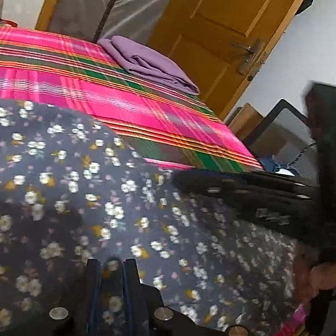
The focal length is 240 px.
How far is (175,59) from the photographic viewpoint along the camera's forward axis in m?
1.391

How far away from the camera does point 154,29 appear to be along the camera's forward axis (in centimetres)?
166.0

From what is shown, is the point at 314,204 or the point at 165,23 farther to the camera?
the point at 165,23

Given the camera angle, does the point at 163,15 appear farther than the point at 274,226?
Yes

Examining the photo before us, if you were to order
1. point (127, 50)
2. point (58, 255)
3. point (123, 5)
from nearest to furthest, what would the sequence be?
point (58, 255)
point (127, 50)
point (123, 5)

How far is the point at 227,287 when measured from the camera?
0.169 m

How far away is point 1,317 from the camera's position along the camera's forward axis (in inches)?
2.87

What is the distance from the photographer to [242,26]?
0.975m

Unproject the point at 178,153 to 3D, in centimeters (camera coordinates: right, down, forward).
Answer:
(1.3, -1.8, 30.2)

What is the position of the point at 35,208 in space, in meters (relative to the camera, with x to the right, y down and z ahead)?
(-0.076, 0.022, 0.124)

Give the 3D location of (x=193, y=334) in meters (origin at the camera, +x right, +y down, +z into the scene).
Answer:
(0.011, 0.050, 0.062)

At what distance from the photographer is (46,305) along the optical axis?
0.296ft

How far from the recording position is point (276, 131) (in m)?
0.973

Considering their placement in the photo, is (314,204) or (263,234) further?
(263,234)

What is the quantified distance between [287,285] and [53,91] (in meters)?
0.349

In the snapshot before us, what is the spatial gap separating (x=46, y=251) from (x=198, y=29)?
1.431 m

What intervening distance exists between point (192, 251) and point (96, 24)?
172.9 cm

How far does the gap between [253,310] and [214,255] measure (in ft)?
0.192

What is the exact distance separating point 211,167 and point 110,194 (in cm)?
19.2

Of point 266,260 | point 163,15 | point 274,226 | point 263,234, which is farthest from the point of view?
point 163,15

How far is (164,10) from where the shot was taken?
157.8cm

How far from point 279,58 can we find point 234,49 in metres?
0.311

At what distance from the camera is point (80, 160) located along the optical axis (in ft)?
0.555
